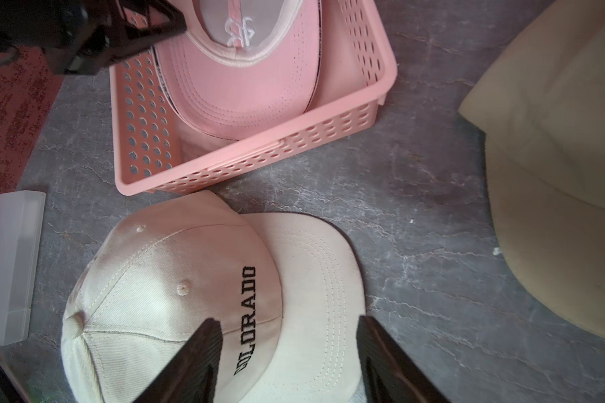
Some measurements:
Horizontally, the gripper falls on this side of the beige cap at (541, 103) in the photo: left
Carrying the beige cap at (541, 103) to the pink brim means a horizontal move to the left in the frame.
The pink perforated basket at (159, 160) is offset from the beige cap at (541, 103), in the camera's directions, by 31.7 centimeters to the left, 1.7 centimeters down and 11.1 centimeters forward.
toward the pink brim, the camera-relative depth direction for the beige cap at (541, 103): farther
